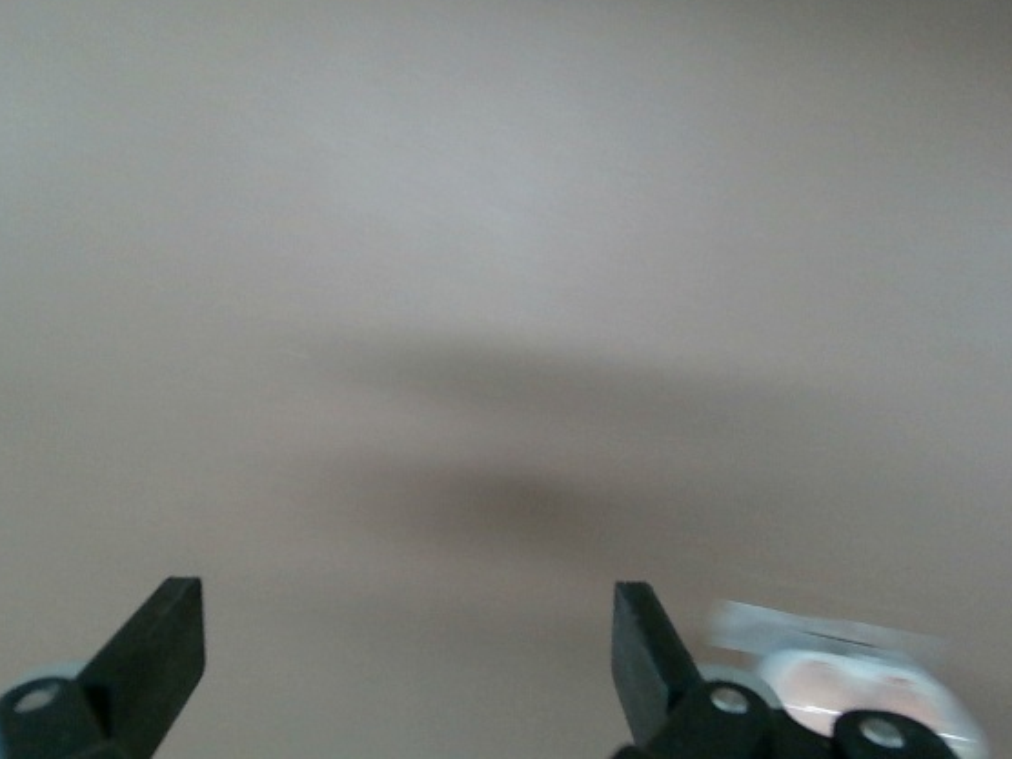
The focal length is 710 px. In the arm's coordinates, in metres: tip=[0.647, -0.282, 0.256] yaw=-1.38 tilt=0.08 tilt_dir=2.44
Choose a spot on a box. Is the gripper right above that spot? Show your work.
Box: pixel (841, 687)
Going straight down, the gripper lands at: (466, 369)
Offset right in the picture: about 0.215 m
Offset up in the picture: about -0.180 m
Picture right, in the arm's axes = (cos(yaw), sin(yaw)) = (cos(-1.38), sin(-1.38)) = (0.190, -0.982)
Picture up, in the arm's axes = (-sin(yaw), cos(yaw)) = (0.982, 0.190)
Move = offset right * picture right + offset up * picture up = 0.215 * (0.190, -0.982) + (-0.180) * (0.982, 0.190) = (-0.136, -0.245) m
New position = tip + move = (0.647, -0.282) + (-0.136, -0.245) = (0.511, -0.527) m
Length of the move = sqrt((-0.136)^2 + (-0.245)^2) = 0.280 m
Lined up (within 0.02 m)? 0.280 >= 0.02, so no
